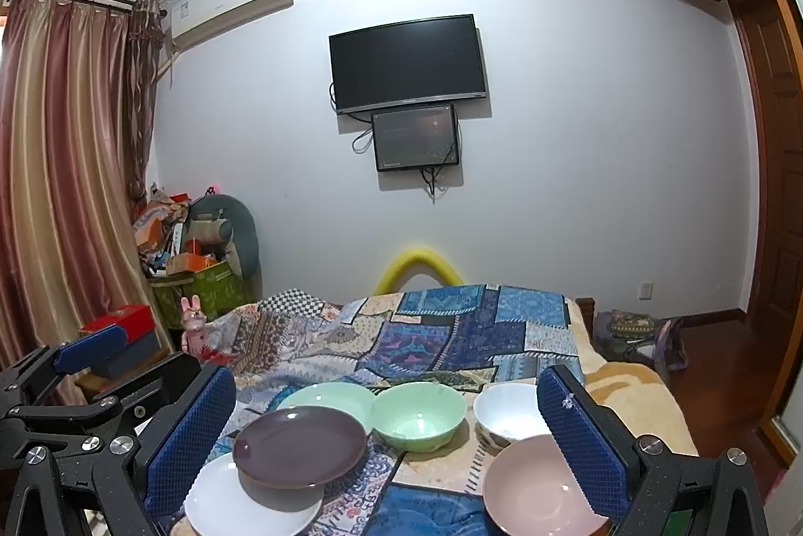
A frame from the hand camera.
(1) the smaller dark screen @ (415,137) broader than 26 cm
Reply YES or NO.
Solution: YES
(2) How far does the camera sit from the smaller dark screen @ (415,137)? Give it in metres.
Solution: 1.582 m or so.
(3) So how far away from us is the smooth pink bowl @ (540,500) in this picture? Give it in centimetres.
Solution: I'd say 33.4 cm.
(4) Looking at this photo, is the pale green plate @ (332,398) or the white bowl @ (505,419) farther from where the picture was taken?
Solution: The pale green plate is the farther one.
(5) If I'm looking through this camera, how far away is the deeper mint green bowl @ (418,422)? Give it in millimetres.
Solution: It's roughly 529 mm from the lens.
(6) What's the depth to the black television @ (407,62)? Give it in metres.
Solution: Roughly 1.490 m from the viewpoint.
